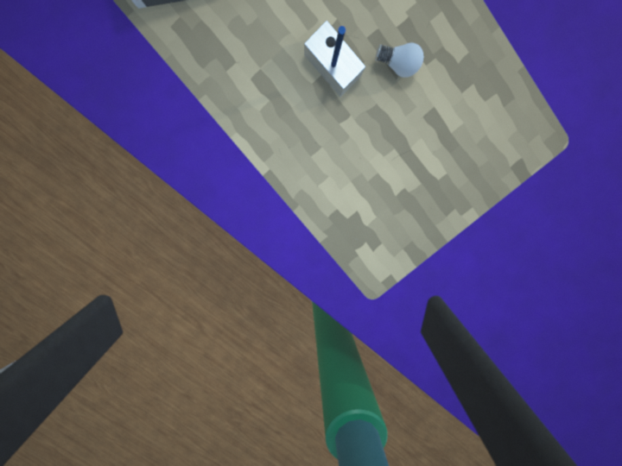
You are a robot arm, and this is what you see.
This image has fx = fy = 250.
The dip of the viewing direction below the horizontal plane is 81 degrees.
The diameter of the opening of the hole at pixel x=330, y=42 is 12 millimetres.
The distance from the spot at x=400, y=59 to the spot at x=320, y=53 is 89 millimetres.
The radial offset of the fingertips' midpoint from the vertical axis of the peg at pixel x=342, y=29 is 190 millimetres.
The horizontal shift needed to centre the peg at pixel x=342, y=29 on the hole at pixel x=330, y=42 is 23 millimetres.
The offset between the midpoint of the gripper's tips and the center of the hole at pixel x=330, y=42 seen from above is 211 millimetres.
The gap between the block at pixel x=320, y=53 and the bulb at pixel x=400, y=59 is 17 millimetres.
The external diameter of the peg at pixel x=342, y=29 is 7 millimetres.
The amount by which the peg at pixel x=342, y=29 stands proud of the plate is 58 millimetres.
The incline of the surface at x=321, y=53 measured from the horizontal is 0 degrees.
